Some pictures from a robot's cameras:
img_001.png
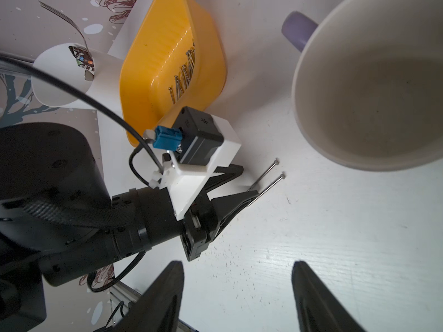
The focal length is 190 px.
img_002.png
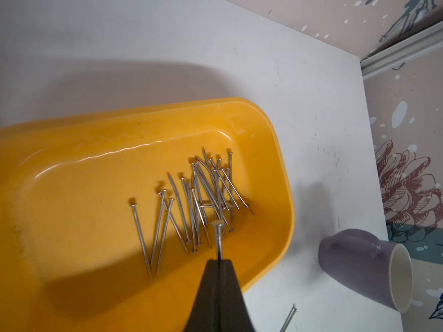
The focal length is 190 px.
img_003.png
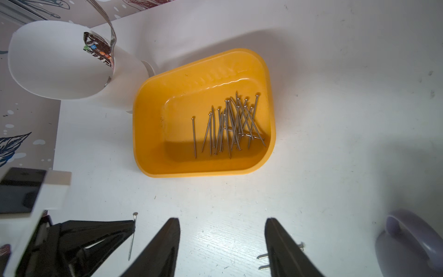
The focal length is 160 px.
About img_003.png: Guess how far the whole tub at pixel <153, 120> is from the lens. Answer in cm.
Somewhere near 31.8 centimetres.

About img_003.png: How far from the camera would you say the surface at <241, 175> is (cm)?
Its depth is about 27.3 centimetres.

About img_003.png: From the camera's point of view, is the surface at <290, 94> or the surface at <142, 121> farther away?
It's the surface at <142, 121>.

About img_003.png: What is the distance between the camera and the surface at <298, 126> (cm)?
The surface at <298, 126> sits about 24.4 centimetres away.

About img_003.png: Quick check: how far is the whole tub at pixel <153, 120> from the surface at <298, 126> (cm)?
26.9 centimetres

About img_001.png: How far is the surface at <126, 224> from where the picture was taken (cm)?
I'd say 15.6 centimetres.

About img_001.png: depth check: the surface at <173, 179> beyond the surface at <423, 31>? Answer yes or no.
Yes

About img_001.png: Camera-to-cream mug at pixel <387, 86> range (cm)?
I'd estimate 14.5 centimetres.

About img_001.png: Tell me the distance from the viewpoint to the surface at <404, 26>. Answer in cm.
It's about 9.4 centimetres away.

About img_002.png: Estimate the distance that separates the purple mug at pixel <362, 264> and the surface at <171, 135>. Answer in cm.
Around 30.8 centimetres.

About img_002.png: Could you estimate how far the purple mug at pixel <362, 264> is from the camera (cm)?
26.3 centimetres, roughly.

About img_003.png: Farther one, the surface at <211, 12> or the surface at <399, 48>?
The surface at <211, 12> is the farther one.

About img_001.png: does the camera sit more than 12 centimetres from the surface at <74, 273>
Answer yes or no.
Yes

